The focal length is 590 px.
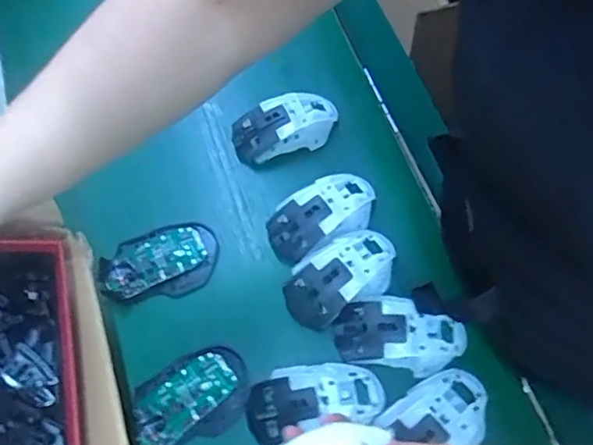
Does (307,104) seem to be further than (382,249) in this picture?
Yes

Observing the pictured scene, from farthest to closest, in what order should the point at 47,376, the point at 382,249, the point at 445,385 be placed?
the point at 382,249 → the point at 445,385 → the point at 47,376

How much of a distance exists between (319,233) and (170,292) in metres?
0.16

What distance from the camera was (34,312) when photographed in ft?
1.44

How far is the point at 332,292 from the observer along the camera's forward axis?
1.765 feet

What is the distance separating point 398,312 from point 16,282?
31.2 cm

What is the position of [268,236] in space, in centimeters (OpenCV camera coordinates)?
(-2.9, 1.4, 59.7)

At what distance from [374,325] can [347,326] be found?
0.03 meters

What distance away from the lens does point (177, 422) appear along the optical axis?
518mm

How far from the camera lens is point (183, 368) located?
539mm

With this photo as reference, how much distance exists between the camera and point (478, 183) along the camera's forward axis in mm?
415

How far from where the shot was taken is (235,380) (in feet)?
1.75

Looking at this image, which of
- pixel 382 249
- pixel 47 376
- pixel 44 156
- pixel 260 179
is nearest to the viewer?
pixel 44 156

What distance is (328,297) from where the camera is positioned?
540 millimetres

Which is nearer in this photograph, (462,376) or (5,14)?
(462,376)

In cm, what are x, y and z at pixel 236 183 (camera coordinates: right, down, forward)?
(-6.4, -4.1, 62.3)

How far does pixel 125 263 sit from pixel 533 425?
40.4cm

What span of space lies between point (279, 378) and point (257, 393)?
3.0 cm

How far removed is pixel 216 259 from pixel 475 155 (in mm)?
284

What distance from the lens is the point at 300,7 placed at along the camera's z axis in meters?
0.35

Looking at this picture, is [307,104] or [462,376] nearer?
[462,376]

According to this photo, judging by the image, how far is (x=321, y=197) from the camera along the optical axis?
22.86 inches

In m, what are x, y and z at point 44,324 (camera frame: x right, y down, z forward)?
(-0.185, 0.075, 0.436)
